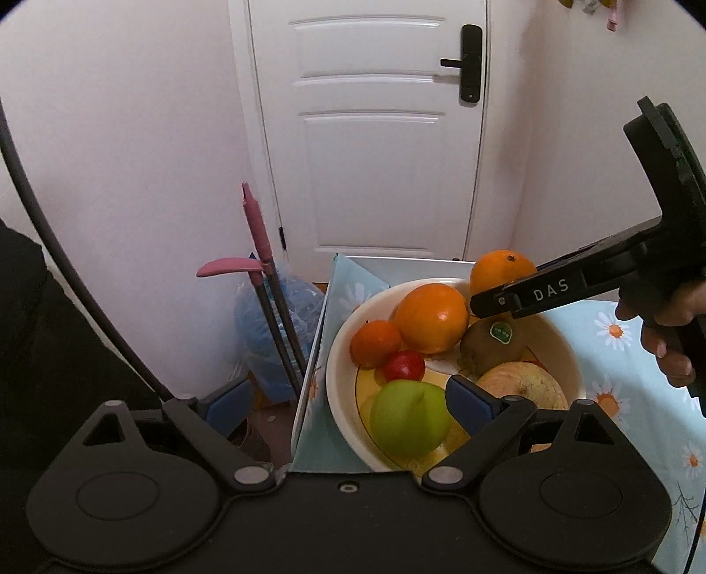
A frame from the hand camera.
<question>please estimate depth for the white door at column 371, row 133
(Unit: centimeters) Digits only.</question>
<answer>101.7</answer>
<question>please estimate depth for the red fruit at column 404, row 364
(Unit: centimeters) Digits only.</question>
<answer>23.6</answer>
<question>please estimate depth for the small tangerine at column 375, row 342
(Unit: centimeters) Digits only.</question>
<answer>24.2</answer>
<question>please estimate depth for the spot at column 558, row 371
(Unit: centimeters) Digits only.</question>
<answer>23.0</answer>
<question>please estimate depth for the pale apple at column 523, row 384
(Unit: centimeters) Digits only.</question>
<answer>17.3</answer>
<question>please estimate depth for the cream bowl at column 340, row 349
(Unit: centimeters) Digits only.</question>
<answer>24.6</answer>
